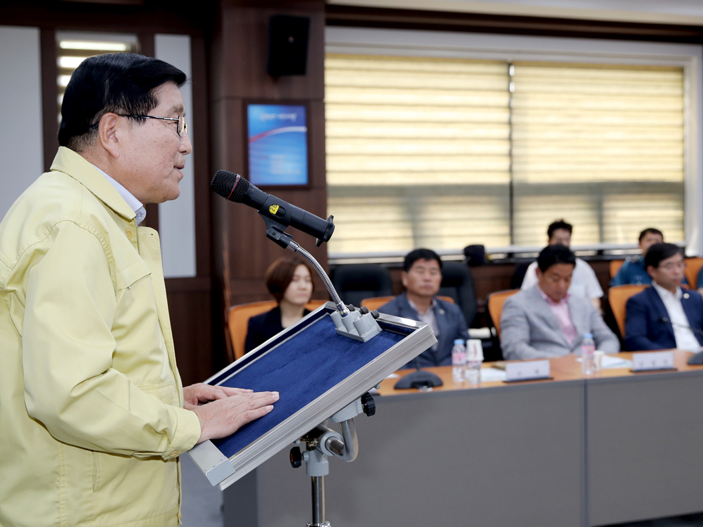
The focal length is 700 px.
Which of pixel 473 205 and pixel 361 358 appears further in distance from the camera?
pixel 473 205

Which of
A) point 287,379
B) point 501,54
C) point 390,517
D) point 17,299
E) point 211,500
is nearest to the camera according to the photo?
point 17,299

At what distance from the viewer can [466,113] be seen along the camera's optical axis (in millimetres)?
6062

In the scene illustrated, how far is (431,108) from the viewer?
235 inches

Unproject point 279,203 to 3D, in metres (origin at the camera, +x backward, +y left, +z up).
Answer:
(-1.21, 0.13, 0.10)

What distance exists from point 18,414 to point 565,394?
2084 millimetres

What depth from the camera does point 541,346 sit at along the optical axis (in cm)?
368

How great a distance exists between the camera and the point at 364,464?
2.41 metres

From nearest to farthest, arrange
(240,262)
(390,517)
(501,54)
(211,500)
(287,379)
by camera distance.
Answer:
1. (287,379)
2. (390,517)
3. (211,500)
4. (240,262)
5. (501,54)

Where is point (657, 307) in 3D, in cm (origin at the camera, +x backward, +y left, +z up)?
(-383, -168, -24)

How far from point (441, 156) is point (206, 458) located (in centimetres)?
524

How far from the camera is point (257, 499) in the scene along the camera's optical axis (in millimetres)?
2314

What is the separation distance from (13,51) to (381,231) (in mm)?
3068

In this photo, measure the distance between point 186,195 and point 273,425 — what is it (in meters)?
4.44

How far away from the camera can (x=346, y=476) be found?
239cm

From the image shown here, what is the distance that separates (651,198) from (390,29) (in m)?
2.98

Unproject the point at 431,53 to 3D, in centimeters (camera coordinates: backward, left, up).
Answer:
(-585, -67, 176)

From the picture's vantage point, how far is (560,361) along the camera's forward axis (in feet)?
10.3

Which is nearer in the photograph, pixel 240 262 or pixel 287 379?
pixel 287 379

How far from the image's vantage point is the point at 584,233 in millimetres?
6459

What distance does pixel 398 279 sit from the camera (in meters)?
5.78

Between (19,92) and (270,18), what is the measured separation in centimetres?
184

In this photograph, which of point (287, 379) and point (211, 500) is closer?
point (287, 379)
